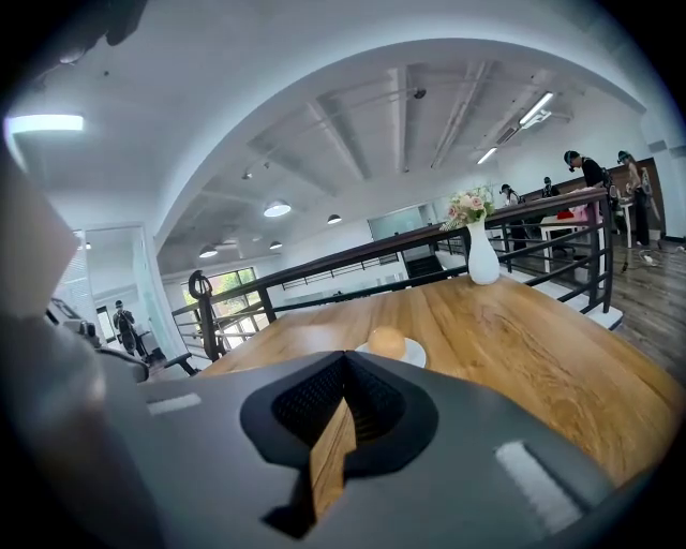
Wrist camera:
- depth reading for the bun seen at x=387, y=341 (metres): 0.26
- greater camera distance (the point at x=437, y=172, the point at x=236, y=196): point at x=437, y=172
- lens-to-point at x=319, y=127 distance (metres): 2.68
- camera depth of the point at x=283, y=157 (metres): 3.24
